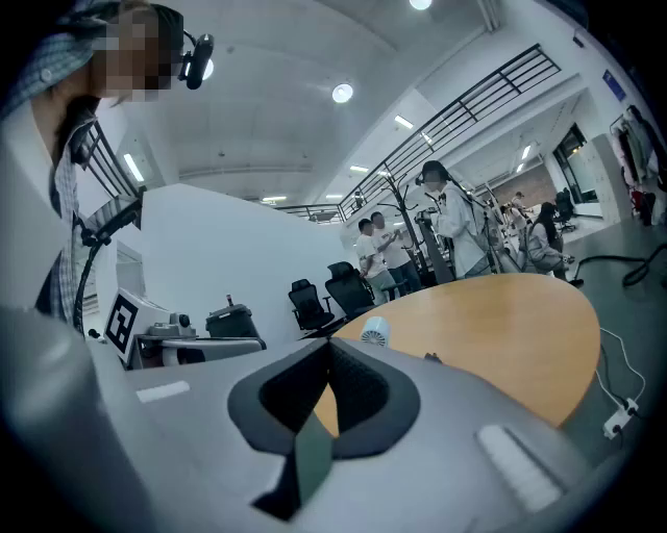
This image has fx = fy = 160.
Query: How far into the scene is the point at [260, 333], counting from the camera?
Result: Around 202cm
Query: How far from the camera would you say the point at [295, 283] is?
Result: Around 249cm
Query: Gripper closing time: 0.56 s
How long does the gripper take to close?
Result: The gripper takes 0.56 s to close.
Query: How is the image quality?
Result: Wide-angle distortion with dark corners
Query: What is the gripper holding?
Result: Nothing
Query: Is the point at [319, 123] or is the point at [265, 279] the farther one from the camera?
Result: The point at [319, 123]
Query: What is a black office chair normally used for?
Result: It is normally used for sitting on, usually at a desk.
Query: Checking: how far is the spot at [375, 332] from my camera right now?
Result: Around 28cm
